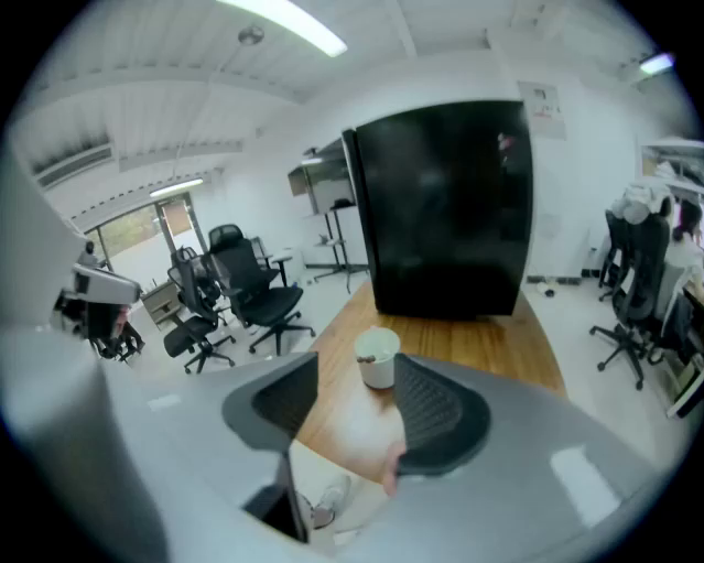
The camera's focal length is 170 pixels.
<question>How far away from the viewer does the spoon at 371,357 sit?
A: 0.616 m B: 0.394 m C: 0.252 m D: 0.161 m</question>
<answer>C</answer>
<question>How much farther off is pixel 278,339 than pixel 360,142?
A: 0.752 m B: 1.112 m</question>
<answer>B</answer>
<question>How far does the camera sit from pixel 252,255?
A: 0.787 m B: 1.478 m</question>
<answer>B</answer>
<question>Camera-wise, pixel 491,166 or pixel 398,237, which is closer?
A: pixel 491,166 B: pixel 398,237</question>
<answer>A</answer>
<question>dist pixel 278,339 to the spoon at 371,357?
A: 0.470 m B: 1.400 m C: 0.677 m D: 0.973 m</question>
<answer>B</answer>
<question>Could you tell me how far apart pixel 252,255 and pixel 360,142 really are?
A: 1.044 m B: 1.554 m C: 2.315 m</question>
<answer>B</answer>
